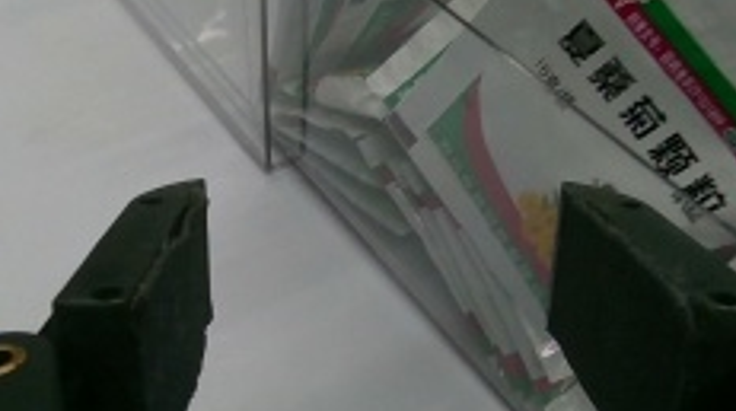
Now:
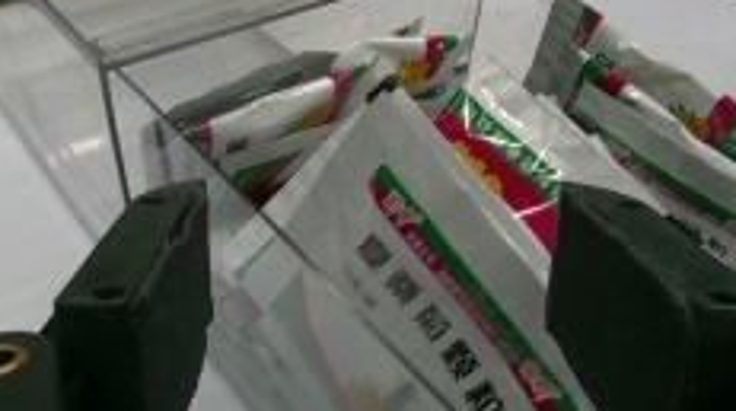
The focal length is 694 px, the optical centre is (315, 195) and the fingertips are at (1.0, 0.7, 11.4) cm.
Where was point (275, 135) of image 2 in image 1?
out of view
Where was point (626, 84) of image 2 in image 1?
out of view
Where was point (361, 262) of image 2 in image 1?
[563, 56]
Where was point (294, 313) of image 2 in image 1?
[461, 131]
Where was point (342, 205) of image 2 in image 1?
out of view
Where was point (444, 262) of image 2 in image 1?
[671, 45]
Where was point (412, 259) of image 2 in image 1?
[630, 45]
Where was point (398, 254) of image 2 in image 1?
[612, 41]
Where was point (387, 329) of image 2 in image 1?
[595, 116]
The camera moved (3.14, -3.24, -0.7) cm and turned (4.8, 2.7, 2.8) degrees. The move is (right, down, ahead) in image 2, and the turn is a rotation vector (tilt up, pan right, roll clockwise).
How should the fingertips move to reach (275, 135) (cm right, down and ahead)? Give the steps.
In image 1: out of view, so can't triangulate
Depth ≈ 21.9 cm
Right of the camera = (x − centre x) × depth ÷ focal length = (275 − 315) × 21.9 ÷ 694 = -1.3 cm
Down from the camera = (y − centre y) × depth ÷ focal length = (135 − 195) × 21.9 ÷ 694 = -1.9 cm
From the fingertips = (right, down, depth) − fingertips = (-1.3, -1.9, 21.9) − (1.0, 0.7, 11.4) = (-2.3, -2.6, 10.5) cm
Between the fingers? no
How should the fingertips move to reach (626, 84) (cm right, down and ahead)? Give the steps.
In image 1: out of view, so can't triangulate
Depth ≈ 21.0 cm
Right of the camera = (x − centre x) × depth ÷ focal length = (626 − 315) × 21.0 ÷ 694 = 9.4 cm
Down from the camera = (y − centre y) × depth ÷ focal length = (84 − 195) × 21.0 ÷ 694 = -3.4 cm
From the fingertips = (right, down, depth) − fingertips = (9.4, -3.4, 21.0) − (1.0, 0.7, 11.4) = (8.4, -4.1, 9.6) cm
Between the fingers? no
